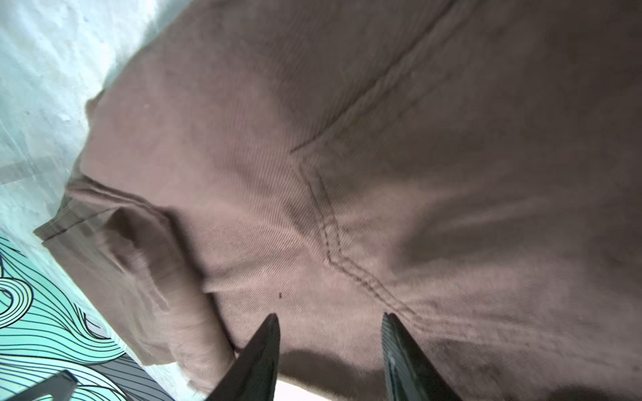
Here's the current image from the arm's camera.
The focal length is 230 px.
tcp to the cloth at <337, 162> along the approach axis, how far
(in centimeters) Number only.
2.4

